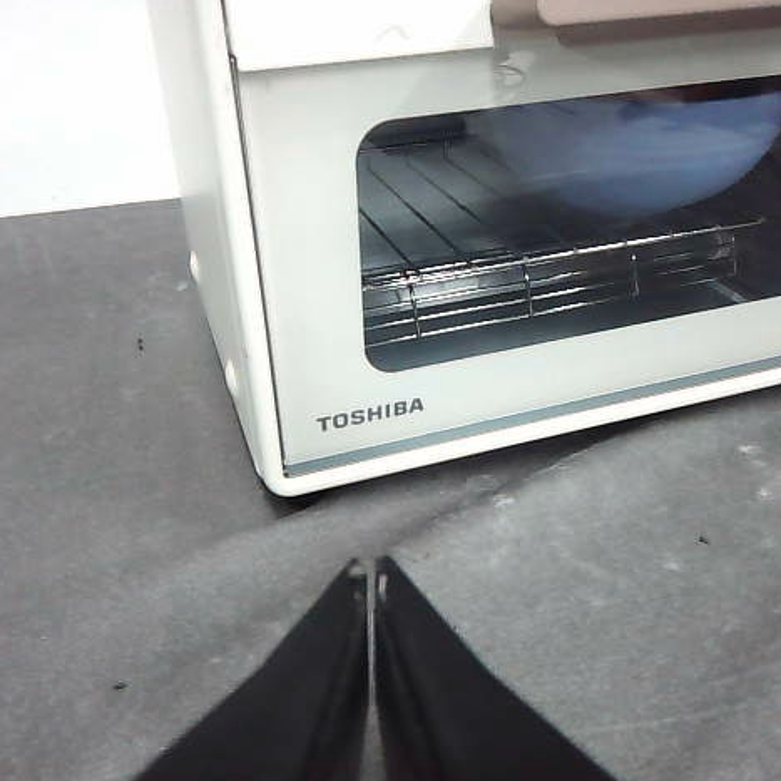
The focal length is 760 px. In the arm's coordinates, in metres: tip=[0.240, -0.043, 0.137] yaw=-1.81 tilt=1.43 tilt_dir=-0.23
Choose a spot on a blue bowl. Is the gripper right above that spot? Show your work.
Blue bowl: at (636, 156)
Going straight down, the gripper lands: below the image
Offset right in the image ≈ 0.107 m
Offset up in the image ≈ 0.222 m
Image right, in the arm's axes = (cos(yaw), sin(yaw)) = (cos(-1.81), sin(-1.81)) = (-0.237, -0.972)
Image up, in the arm's axes = (-sin(yaw), cos(yaw)) = (0.972, -0.237)
Move = offset right · image right + offset up · image up = 0.107 · (-0.237, -0.972) + 0.222 · (0.972, -0.237) = (0.190, -0.157) m
Goal = tip + move = (0.240, -0.043) + (0.190, -0.157) = (0.430, -0.200) m
Length of the move = √(0.190² + (-0.157)²) = 0.246 m
Lined up (within 0.02 m)? 0.246 ≥ 0.02, so no
